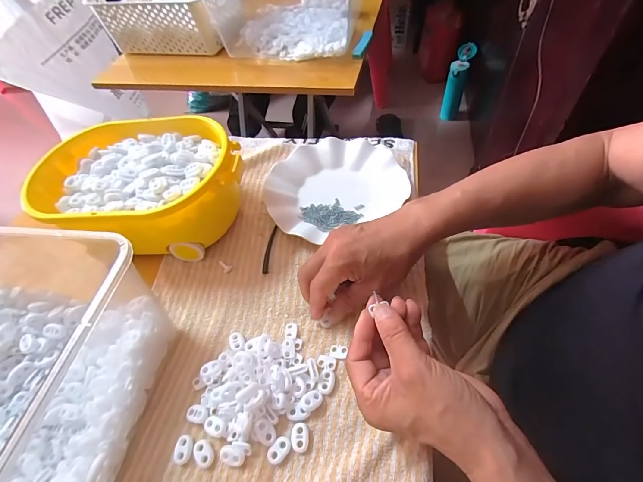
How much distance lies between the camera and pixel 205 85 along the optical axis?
0.687 metres

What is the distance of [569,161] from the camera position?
0.334 meters

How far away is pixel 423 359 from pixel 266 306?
191 mm

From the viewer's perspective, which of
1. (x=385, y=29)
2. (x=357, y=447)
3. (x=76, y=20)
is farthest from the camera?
(x=385, y=29)

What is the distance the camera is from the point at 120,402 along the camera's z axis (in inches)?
11.05

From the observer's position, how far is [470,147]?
1.270 metres

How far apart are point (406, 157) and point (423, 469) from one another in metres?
0.383

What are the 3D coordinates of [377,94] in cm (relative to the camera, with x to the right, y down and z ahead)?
(23.6, -62.4, 140.6)

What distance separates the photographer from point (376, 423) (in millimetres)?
247

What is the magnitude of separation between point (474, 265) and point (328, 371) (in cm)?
23.8

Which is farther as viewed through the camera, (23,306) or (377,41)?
(377,41)

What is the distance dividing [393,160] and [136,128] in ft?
1.121

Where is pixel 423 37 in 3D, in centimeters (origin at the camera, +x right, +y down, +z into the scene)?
(43.1, -86.1, 139.8)

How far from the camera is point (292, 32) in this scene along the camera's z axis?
76.2cm

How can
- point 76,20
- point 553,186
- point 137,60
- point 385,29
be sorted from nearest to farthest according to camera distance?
point 553,186, point 137,60, point 76,20, point 385,29

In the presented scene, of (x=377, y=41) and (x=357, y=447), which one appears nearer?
(x=357, y=447)

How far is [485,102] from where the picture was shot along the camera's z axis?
1.263 m

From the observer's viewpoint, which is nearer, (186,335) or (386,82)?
(186,335)

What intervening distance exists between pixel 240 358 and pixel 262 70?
1.990 ft

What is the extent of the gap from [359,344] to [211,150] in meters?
0.284

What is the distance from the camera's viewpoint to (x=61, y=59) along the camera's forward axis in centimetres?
103.0

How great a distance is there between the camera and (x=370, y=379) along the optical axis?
0.260 meters

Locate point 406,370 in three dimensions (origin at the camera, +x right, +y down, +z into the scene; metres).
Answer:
(0.061, 0.092, 0.234)
